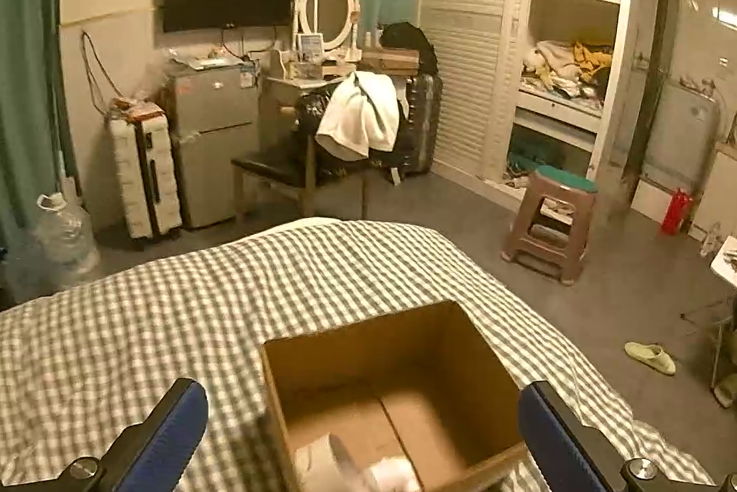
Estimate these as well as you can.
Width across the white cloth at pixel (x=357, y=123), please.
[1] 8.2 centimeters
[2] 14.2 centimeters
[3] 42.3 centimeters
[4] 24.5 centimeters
4
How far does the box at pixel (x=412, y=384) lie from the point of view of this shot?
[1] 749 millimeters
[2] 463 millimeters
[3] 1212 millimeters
2
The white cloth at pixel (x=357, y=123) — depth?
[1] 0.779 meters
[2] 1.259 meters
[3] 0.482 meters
2
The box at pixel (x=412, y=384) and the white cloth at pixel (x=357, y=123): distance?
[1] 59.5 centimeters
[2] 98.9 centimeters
2
